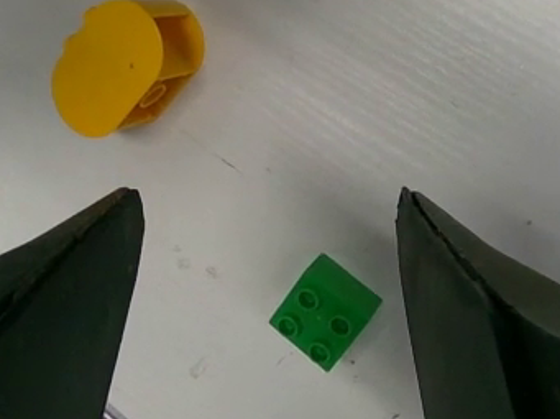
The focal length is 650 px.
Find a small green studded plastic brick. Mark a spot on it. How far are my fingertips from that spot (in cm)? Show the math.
Where the fingertips would meet: at (268, 205), depth ≈ 14.9 cm
Small green studded plastic brick: at (330, 308), depth ≈ 25.0 cm
Forward = object depth - fingertip depth = 25.0 - 14.9 = 10.1 cm
Right of the fingertips ≈ 2.0 cm
Down from the fingertips ≈ 5.1 cm
Total distance = sqrt(forward^2 + right^2 + down^2) = sqrt(10.1^2 + 2.0^2 + 5.1^2) = 11.5 cm
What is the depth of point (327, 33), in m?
0.250
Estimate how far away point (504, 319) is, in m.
0.078
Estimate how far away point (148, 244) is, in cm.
30.4
